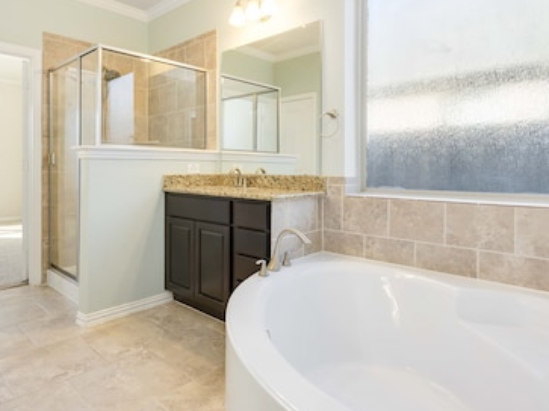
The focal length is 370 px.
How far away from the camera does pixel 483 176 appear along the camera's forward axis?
80.5 inches

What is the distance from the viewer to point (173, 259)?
273 centimetres

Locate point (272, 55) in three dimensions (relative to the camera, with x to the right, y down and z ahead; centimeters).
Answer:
(-2, -111, 266)

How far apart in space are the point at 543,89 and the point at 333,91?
1038 millimetres

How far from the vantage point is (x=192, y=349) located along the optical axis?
2.11 metres

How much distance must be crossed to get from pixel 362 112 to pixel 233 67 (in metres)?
1.15

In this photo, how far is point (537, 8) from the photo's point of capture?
6.08 ft

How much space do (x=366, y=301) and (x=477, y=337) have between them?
47 centimetres

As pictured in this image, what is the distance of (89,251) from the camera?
236cm

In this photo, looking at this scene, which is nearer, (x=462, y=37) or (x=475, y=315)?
(x=475, y=315)

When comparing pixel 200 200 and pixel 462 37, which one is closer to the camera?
pixel 462 37

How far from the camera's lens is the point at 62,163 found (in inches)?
116

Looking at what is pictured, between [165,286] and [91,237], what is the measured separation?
2.30 feet

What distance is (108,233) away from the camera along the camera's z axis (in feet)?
7.99

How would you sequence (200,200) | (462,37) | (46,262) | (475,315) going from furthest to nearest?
(46,262) → (200,200) → (462,37) → (475,315)

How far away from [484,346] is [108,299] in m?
2.12

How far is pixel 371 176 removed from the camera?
7.90ft

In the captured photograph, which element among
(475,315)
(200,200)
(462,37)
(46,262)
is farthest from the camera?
(46,262)

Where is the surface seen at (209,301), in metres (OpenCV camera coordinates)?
(-0.45, 0.63, 2.53)

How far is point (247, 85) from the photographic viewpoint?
9.42 feet

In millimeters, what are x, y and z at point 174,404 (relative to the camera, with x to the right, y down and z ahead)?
(-437, 839, 1632)

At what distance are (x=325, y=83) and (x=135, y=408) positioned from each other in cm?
204
